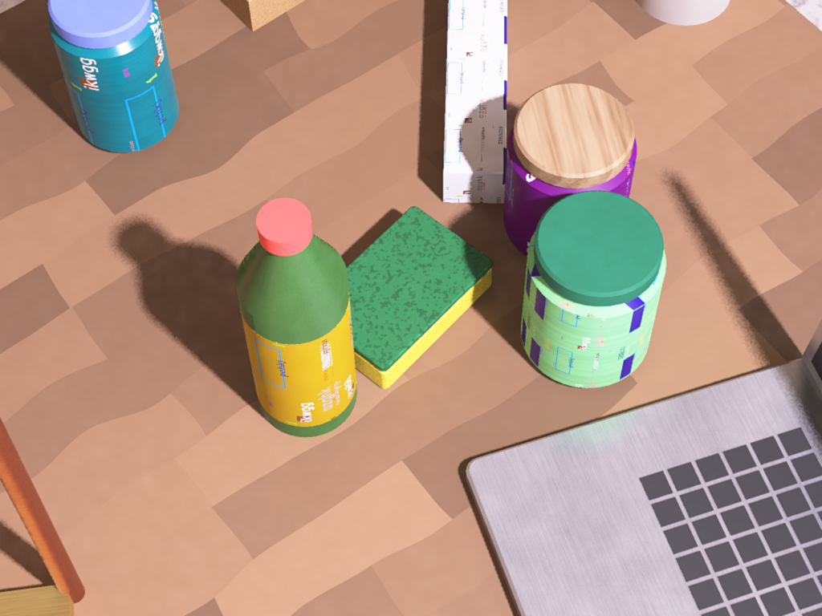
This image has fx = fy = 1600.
- camera proximity the sponge seen at <410, 293> vs the bottle seen at <297, 323>: The bottle
- depth of the jar seen at <564, 153>: 1.017 m
- the spot at pixel <19, 607> depth (from camera): 0.957 m
- 3D dist the sponge seen at <410, 293> to the bottle seen at <297, 323>: 0.156 m
- the spot at pixel <598, 305> depth: 0.962 m
- the spot at pixel <227, 318> / the jar seen at <564, 153> distance: 0.254 m
